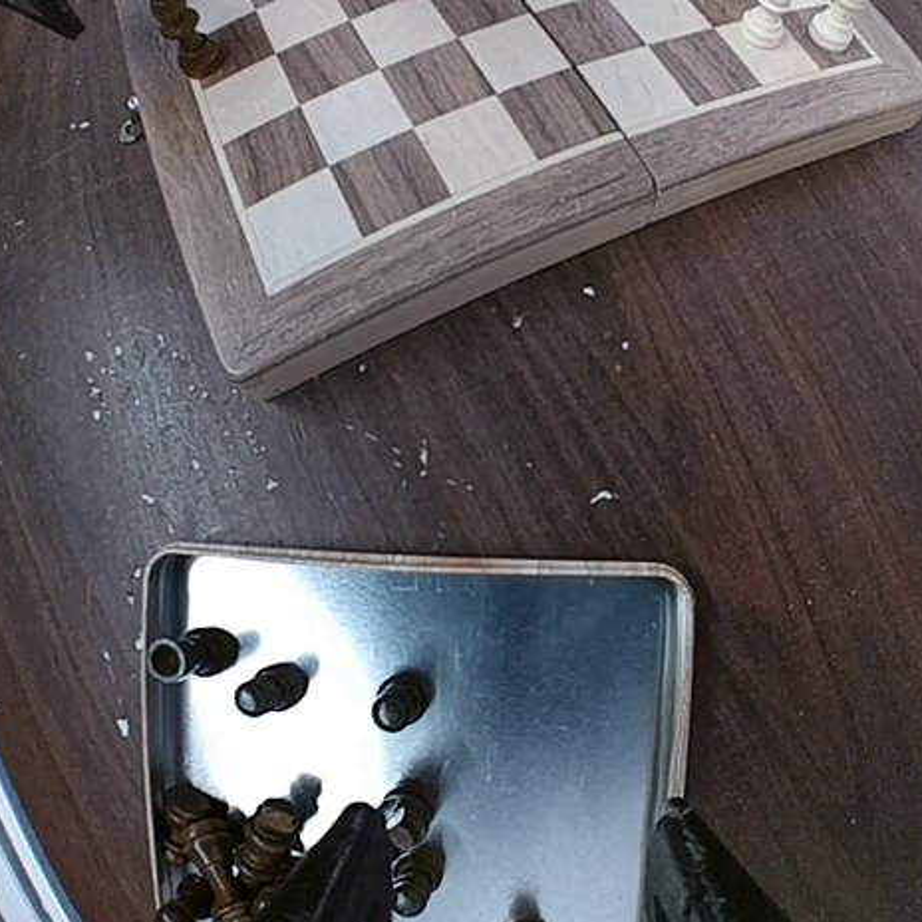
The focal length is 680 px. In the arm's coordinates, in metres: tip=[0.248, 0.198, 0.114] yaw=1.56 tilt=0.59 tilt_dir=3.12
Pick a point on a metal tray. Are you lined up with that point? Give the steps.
Metal tray: pixel (549, 736)
Where the gripper would land: (512, 714)
Error right in the picture ≈ 0.011 m
Error up in the picture ≈ -0.008 m
Picture right, in the arm's axes = (cos(yaw), sin(yaw)) = (cos(1.56), sin(1.56)) = (0.011, 1.000)
Picture up, in the arm's axes = (-sin(yaw), cos(yaw)) = (-1.000, 0.011)
Move = error right × picture right + error up × picture up = 0.011 × (0.011, 1.000) + (-0.008) × (-1.000, 0.011) = (0.008, 0.011) m
Goal = tip + move = (0.248, 0.198) + (0.008, 0.011) = (0.256, 0.209) m
Length of the move = √(0.008² + 0.011²) = 0.014 m
Lined up (within 0.02 m)? 0.014 < 0.02, so yes
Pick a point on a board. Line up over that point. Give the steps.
Board: pixel (382, 159)
Where the gripper would land: (512, 714)
Error right in the picture ≈ -0.039 m
Error up in the picture ≈ 0.169 m
Picture right, in the arm's axes = (cos(yaw), sin(yaw)) = (cos(1.56), sin(1.56)) = (0.011, 1.000)
Picture up, in the arm's axes = (-sin(yaw), cos(yaw)) = (-1.000, 0.011)
Move = error right × picture right + error up × picture up = -0.039 × (0.011, 1.000) + 0.169 × (-1.000, 0.011) = (-0.169, -0.037) m
Goal = tip + move = (0.248, 0.198) + (-0.169, -0.037) = (0.079, 0.161) m
Length of the move = √((-0.169)² + (-0.037)²) = 0.173 m
Lined up already (within 0.02 m)? 0.173 ≥ 0.02, so no
